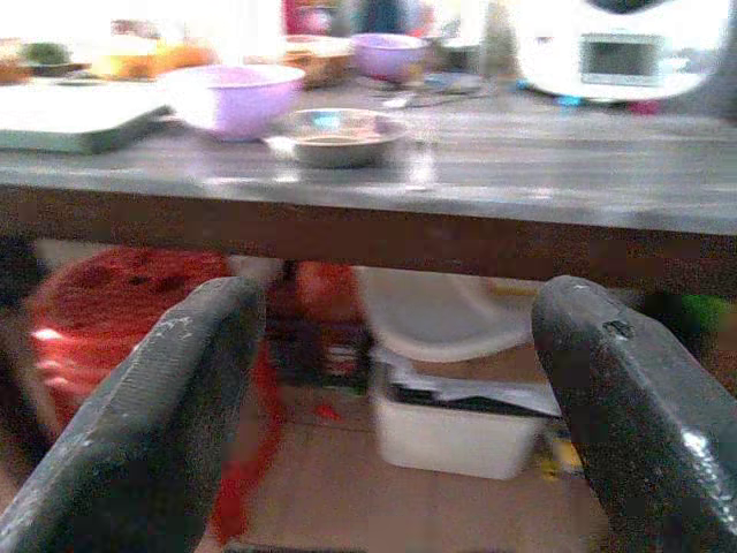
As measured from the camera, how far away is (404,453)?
94.0cm

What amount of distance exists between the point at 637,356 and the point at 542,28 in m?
0.770

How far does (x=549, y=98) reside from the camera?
736mm

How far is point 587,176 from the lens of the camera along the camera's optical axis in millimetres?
437

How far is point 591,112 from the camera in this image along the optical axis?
2.189 ft

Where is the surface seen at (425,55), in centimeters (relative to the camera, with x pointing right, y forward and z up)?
(10.1, 89.9, 42.4)

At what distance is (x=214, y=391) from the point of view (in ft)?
0.235

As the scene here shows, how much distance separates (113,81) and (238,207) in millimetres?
468

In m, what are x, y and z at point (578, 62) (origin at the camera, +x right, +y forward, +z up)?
(0.303, 0.683, 0.313)

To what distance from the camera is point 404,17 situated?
92.0 centimetres

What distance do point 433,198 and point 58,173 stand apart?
34.4 cm

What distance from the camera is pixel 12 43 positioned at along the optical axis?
651 millimetres

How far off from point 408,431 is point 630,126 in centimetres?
63.2

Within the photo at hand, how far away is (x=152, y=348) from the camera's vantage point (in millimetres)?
68

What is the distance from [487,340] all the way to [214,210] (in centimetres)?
60.3

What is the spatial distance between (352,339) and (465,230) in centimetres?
70.9

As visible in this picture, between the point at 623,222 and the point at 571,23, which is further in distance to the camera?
the point at 571,23

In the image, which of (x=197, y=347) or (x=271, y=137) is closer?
(x=197, y=347)

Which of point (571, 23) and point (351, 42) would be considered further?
point (351, 42)

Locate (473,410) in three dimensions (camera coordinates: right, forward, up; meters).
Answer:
(0.180, 0.834, -0.243)

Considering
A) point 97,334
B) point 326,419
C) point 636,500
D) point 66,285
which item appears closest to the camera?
point 636,500

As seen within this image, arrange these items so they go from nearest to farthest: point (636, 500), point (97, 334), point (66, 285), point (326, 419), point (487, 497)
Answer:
point (636, 500)
point (97, 334)
point (66, 285)
point (487, 497)
point (326, 419)

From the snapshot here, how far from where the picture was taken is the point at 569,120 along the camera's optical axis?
0.627 m
